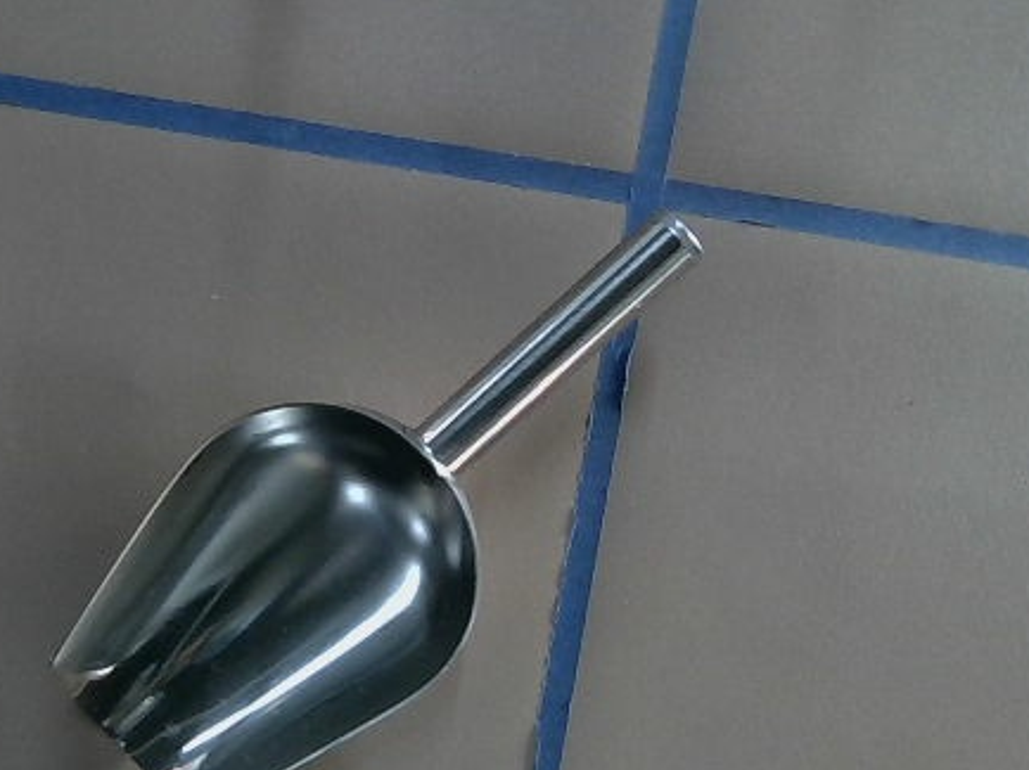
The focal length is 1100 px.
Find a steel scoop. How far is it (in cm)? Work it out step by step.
Position in the image: (290, 591)
Opposite edges: (128, 751), (664, 215)
Size in the image = sqrt((664 - 128)^2 + (751 - 215)^2) = 758 px
Real size: about 23.3 cm
Distance from the camera = focal length * real size / size in the image = 1100 * 23.3 / 758 = 33.8 cm
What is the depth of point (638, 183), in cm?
35.7
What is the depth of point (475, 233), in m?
0.360
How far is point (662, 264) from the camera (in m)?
0.302
